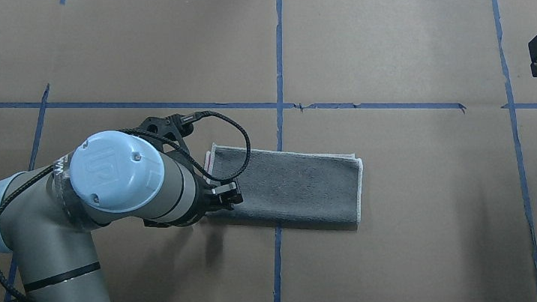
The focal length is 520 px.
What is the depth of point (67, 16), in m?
0.96
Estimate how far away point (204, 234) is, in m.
0.82
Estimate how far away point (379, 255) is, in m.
0.81
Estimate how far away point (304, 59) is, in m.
0.93
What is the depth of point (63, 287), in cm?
51.2
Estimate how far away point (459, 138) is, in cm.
88.4
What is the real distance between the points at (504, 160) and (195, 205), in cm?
52.2
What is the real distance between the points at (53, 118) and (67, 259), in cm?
44.9
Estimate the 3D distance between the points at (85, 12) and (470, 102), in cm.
70.8
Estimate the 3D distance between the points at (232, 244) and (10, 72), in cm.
50.4
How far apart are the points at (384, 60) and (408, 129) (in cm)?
13.8
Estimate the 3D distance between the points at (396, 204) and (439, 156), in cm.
11.2
